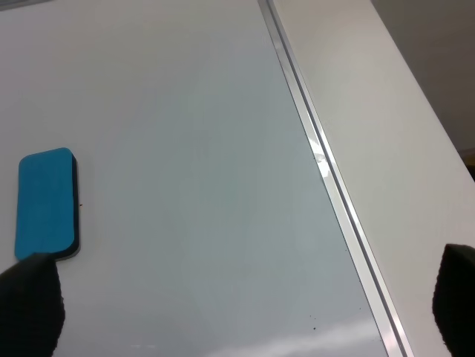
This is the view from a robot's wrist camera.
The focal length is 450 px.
- If the gripper moves 500 millimeters in the direction it points, is it still short of the eraser at x=45, y=201, or not?
= no
- By how much, and which way, is the eraser at x=45, y=201 off to the side of the gripper? In millimeters, please.
= 174 left
